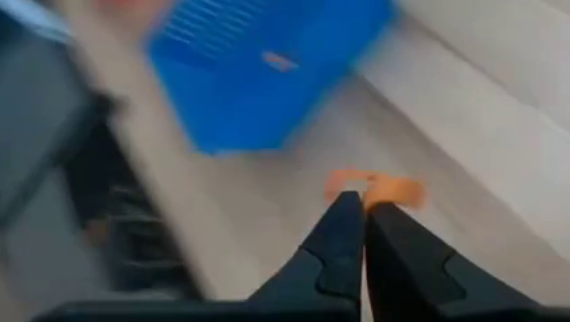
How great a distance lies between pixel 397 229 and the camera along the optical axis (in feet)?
0.27

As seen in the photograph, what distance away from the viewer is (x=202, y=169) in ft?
1.14

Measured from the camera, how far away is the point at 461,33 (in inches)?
9.51

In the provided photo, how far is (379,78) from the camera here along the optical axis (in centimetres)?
26.8

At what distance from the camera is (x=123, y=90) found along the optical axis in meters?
0.43

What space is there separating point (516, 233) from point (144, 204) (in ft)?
0.95

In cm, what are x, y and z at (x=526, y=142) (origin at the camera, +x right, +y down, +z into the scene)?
(12.4, -1.0, 21.3)

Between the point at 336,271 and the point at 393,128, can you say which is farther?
the point at 393,128

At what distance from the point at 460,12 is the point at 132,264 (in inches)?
10.23

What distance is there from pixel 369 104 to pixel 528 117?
3.68 inches

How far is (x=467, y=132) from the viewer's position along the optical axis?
23.1cm

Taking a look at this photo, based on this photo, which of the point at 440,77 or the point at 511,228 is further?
the point at 440,77

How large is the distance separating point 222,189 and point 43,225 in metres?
1.58

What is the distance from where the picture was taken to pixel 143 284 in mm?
306

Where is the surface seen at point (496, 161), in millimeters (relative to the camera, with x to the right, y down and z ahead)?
(112, 0, 220)

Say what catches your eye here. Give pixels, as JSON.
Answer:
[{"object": "orange rubber band", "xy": [374, 187]}]

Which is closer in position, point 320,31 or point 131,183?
point 320,31

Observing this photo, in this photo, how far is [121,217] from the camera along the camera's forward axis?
0.32m
